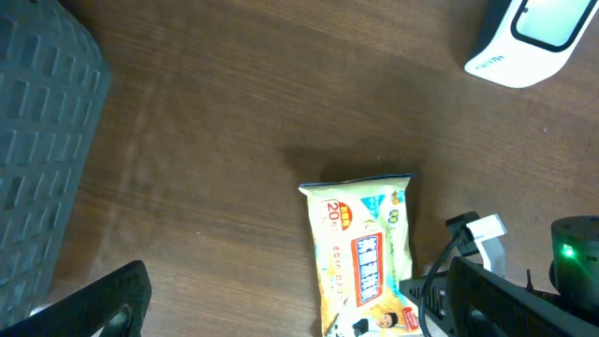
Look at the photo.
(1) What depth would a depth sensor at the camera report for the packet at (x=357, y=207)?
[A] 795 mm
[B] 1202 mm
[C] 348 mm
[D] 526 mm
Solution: [C] 348 mm
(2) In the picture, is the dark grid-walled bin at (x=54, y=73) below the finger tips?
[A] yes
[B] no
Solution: [B] no
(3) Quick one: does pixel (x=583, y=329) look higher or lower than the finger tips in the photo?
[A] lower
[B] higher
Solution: [A] lower
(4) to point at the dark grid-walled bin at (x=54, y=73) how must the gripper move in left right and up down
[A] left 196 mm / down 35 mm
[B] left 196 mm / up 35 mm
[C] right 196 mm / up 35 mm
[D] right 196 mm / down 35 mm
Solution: [B] left 196 mm / up 35 mm
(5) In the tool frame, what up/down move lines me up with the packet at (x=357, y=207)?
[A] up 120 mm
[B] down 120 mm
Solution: [B] down 120 mm
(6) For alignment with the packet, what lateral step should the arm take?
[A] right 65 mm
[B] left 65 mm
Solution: [A] right 65 mm
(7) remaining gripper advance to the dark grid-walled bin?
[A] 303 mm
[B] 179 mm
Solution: [B] 179 mm
